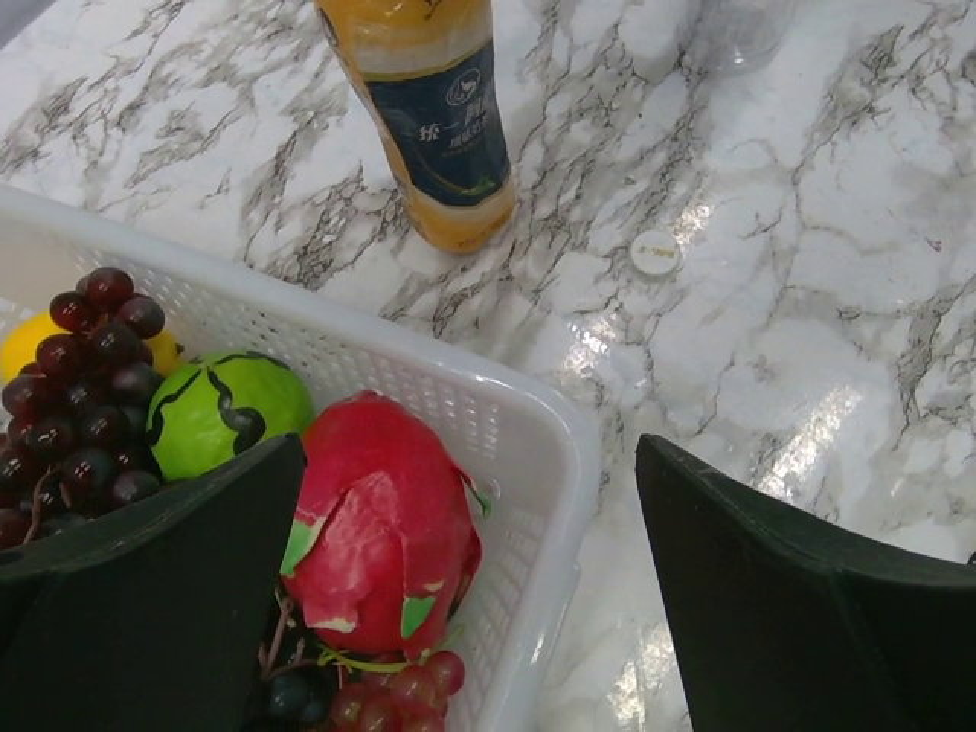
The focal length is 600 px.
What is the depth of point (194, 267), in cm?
26.7
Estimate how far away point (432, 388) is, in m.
0.26
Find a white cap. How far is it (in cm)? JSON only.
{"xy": [656, 252], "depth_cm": 34.8}
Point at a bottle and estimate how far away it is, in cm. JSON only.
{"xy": [415, 57], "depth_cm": 21.2}
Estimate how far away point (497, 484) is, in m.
0.30
